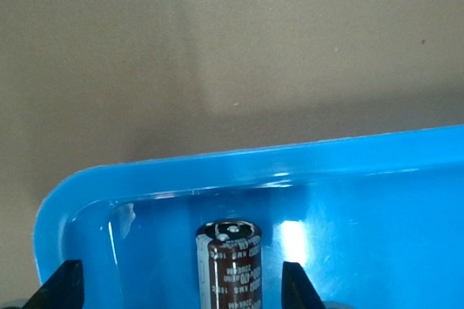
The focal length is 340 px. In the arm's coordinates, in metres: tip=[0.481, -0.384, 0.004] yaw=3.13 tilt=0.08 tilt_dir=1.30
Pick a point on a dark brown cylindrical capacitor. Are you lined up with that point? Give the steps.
Dark brown cylindrical capacitor: pixel (229, 244)
Going straight down, the gripper lands at: (184, 269)
Gap right in the image: about 0.023 m
Gap up in the image: about 0.026 m
Image right, in the arm's axes = (cos(yaw), sin(yaw)) = (cos(3.13), sin(3.13)) = (-1.000, 0.012)
Image up, in the arm's axes = (-sin(yaw), cos(yaw)) = (-0.012, -1.000)
Move = gap right * image right + gap up * image up = 0.023 * (-1.000, 0.012) + 0.026 * (-0.012, -1.000) = (-0.023, -0.026) m
Goal = tip + move = (0.481, -0.384) + (-0.023, -0.026) = (0.458, -0.410) m
Distance to move = sqrt((-0.023)^2 + (-0.026)^2) = 0.035 m
Lined up (within 0.02 m)? 0.035 >= 0.02, so no
